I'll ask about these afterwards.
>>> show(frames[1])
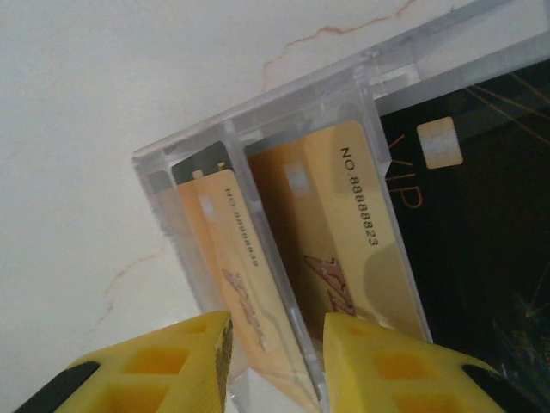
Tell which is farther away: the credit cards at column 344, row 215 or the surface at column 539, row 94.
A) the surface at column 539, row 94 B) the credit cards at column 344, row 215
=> B)
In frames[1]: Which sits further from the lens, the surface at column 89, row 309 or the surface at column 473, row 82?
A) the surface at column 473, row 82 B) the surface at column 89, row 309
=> B)
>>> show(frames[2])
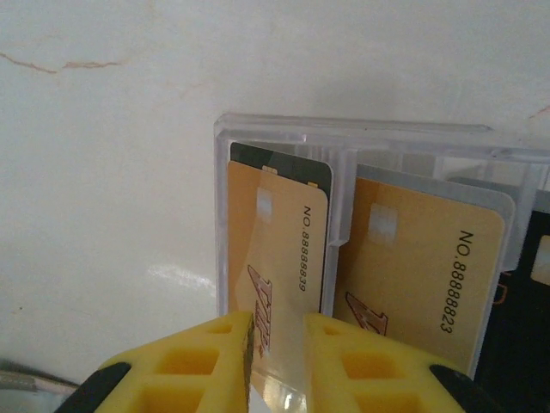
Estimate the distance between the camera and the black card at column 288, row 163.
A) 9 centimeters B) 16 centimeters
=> A)
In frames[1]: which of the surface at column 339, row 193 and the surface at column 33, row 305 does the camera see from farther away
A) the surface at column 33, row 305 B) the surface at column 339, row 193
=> A)
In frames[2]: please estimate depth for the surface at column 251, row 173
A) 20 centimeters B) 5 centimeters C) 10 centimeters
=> C)
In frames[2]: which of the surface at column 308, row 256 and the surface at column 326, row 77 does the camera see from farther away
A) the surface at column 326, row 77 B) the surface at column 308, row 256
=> A)
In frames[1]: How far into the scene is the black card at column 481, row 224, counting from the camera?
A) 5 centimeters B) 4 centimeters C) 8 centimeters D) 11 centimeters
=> C)
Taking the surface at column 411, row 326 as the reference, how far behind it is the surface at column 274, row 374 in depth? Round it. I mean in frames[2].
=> 2 centimeters
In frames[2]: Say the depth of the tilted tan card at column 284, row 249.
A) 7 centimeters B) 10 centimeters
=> B)
